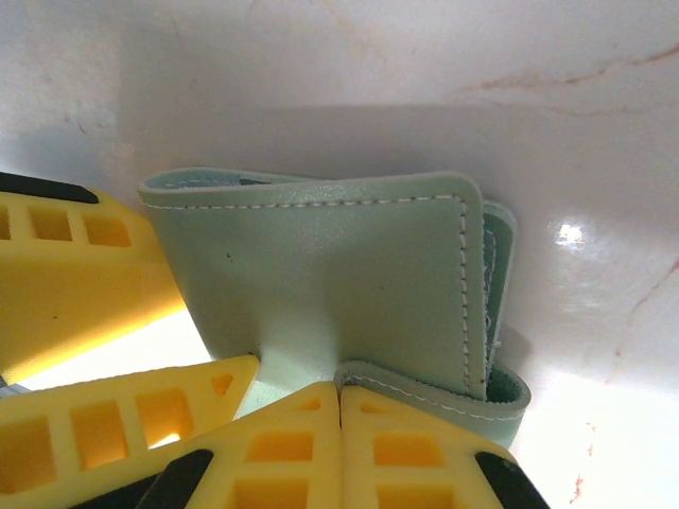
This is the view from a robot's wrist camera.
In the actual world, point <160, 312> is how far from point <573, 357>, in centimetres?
10.6 cm.
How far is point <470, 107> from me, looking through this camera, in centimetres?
6.8 cm.
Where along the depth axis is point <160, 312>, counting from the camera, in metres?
0.120 m.
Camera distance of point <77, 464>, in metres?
0.066 m.
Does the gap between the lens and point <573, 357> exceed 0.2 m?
No.
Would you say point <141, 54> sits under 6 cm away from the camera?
No.
